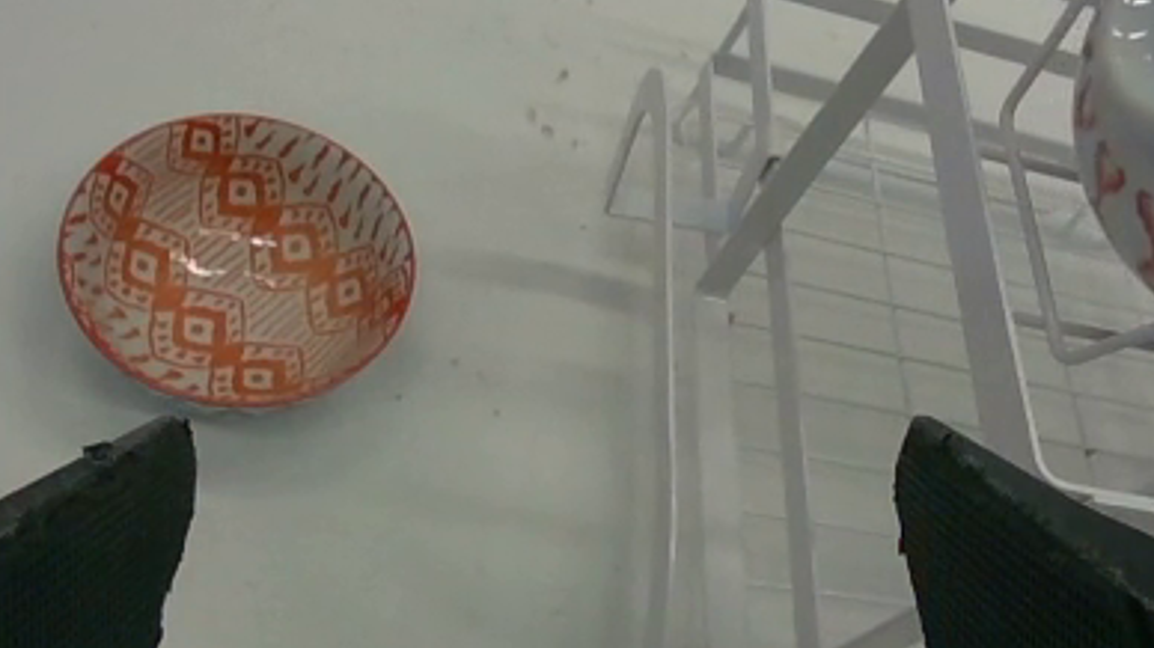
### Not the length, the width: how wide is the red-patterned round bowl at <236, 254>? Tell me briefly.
12 cm or so.

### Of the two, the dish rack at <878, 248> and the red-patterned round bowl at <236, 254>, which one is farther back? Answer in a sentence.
The dish rack lies farther out.

